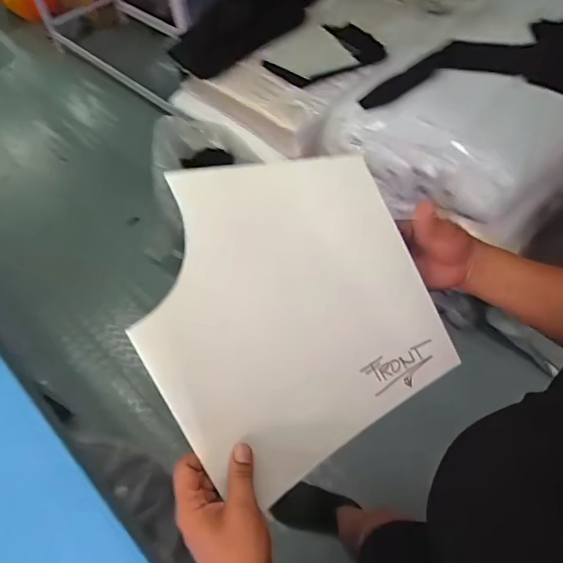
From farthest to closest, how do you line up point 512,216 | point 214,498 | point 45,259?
point 45,259 → point 512,216 → point 214,498

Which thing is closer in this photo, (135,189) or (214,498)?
(214,498)

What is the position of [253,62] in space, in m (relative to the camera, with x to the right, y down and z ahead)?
(-0.094, -0.750, 1.521)

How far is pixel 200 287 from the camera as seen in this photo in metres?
0.431

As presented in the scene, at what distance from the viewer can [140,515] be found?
1.127 m

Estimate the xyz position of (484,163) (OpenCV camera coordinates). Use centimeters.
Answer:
(49.9, -29.1, 109.3)

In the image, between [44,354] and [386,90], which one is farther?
[44,354]

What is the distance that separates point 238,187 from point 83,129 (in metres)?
2.314

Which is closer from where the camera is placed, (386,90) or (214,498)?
(214,498)

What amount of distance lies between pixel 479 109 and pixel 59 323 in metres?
1.551

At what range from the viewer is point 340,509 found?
1.169 m

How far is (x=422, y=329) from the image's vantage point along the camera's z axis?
496mm

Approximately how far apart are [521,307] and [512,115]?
0.748 meters

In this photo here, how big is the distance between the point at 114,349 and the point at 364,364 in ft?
4.451

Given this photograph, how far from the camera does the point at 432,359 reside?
48.9 centimetres

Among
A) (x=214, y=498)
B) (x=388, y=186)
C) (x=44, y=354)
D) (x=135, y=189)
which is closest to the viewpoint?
(x=214, y=498)

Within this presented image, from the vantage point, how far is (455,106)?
1097mm

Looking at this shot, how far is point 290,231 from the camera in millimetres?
464

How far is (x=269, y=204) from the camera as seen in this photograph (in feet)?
1.485

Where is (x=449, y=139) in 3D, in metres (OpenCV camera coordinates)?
(0.413, -0.349, 1.092)

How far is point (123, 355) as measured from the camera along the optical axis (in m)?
1.602

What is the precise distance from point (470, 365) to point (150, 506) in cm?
109.9
